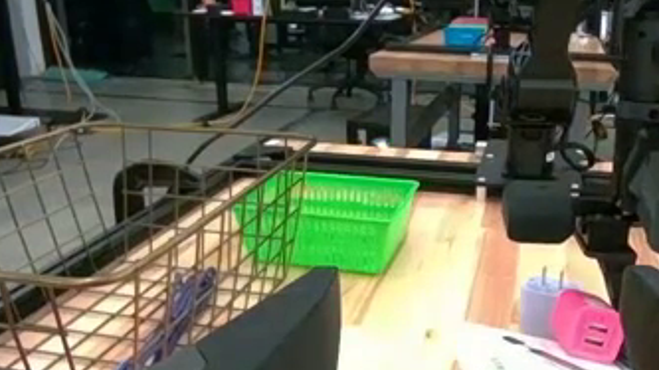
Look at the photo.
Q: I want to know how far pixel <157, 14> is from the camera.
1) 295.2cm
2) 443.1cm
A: 2
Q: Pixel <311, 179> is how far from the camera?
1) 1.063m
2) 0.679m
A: 2
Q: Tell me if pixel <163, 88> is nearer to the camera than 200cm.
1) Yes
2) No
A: 2
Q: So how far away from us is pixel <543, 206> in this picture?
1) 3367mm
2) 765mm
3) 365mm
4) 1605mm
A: 3
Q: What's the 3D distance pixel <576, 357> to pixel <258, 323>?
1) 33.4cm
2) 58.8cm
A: 1
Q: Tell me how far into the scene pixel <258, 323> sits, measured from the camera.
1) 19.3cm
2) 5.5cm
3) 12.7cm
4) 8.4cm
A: 4
